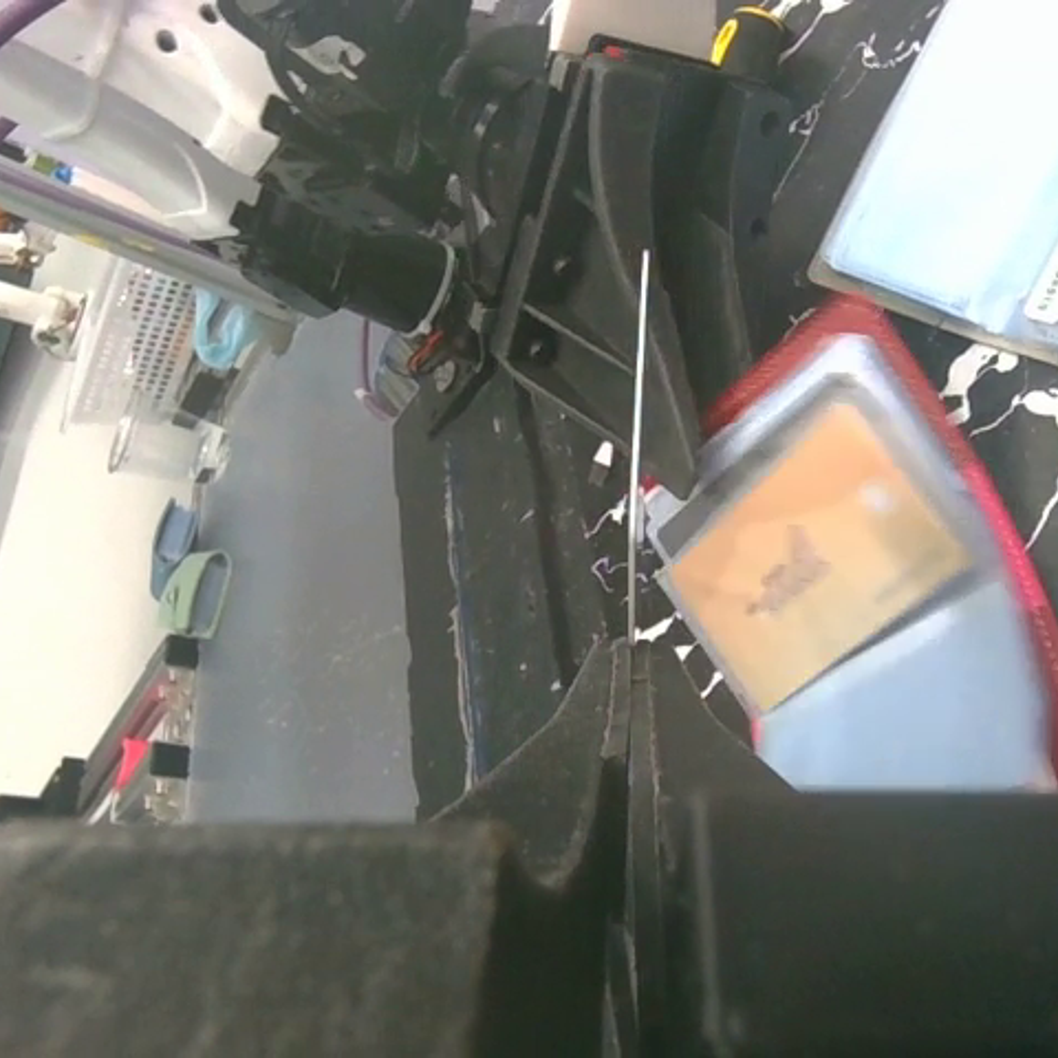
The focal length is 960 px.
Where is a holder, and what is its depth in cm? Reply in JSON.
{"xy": [902, 706], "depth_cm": 24.4}
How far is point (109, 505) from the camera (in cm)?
239.4
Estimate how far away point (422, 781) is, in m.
0.465
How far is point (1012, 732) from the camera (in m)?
0.222
